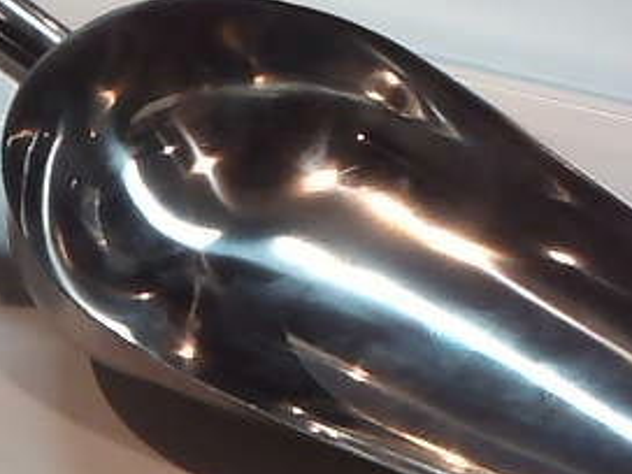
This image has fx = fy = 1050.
how far away is the point at (291, 166) from the point at (77, 363) Taking depth into account, the point at (77, 363) and the point at (291, 166) are 7.1 cm apart.
How far from the point at (96, 238) is the point at (117, 101)? The direct distance between the point at (117, 101) and the point at (96, 238) works out to 3.6 cm.
Checking: how far is the point at (117, 101) from my camera right now? The scene depth at the point at (117, 101) is 23.9 cm.
